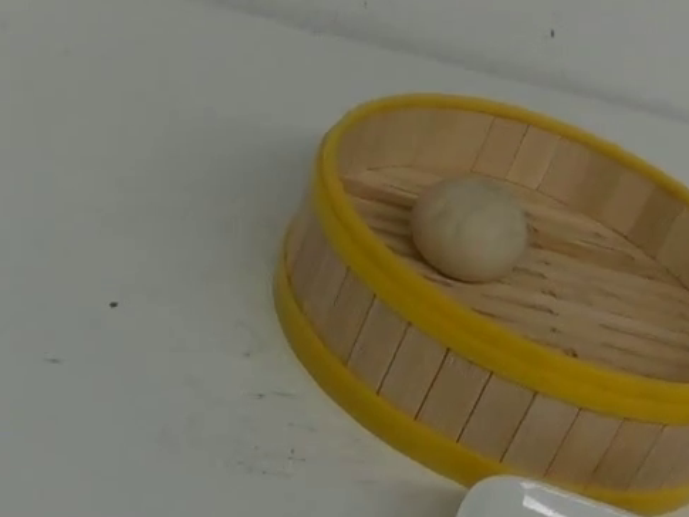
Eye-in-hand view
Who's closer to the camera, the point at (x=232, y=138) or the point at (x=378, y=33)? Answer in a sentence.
The point at (x=232, y=138) is nearer the lens.
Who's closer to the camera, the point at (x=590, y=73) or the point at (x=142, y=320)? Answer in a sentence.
The point at (x=142, y=320) is nearer the lens.
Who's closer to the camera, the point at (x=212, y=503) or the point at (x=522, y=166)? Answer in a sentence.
The point at (x=212, y=503) is nearer the lens.
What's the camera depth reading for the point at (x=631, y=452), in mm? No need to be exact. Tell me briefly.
About 478 mm.
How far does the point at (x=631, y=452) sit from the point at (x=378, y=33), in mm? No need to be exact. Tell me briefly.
Just about 415 mm.
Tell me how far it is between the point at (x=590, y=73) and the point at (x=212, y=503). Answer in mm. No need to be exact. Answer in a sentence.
The distance is about 529 mm.
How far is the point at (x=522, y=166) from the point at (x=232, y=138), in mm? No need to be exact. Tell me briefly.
146 mm or so.
